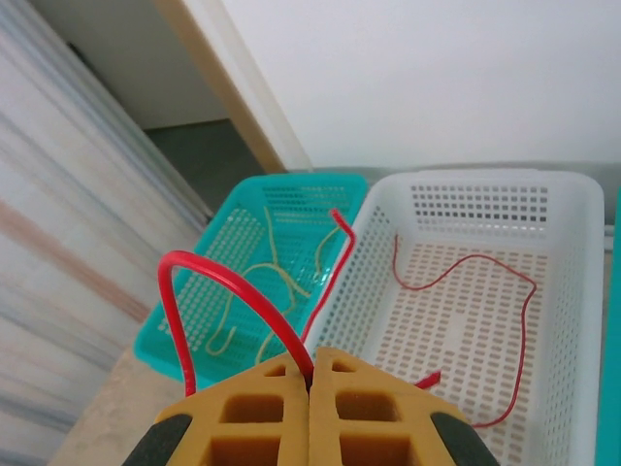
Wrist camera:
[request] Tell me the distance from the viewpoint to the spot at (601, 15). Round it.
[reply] Roughly 0.35m.
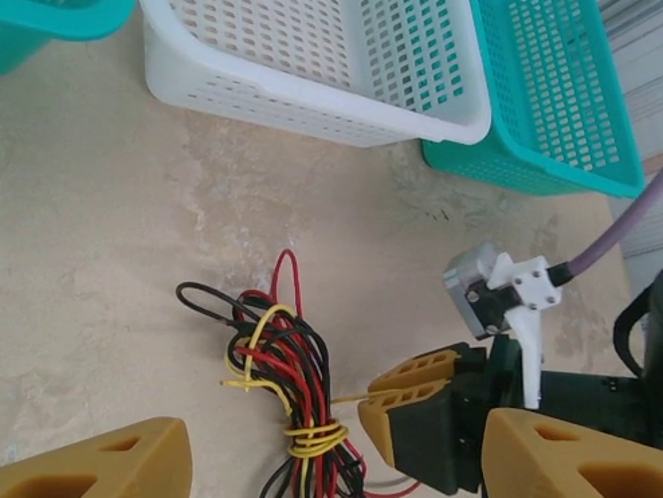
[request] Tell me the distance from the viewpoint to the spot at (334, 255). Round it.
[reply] Roughly 0.40m.
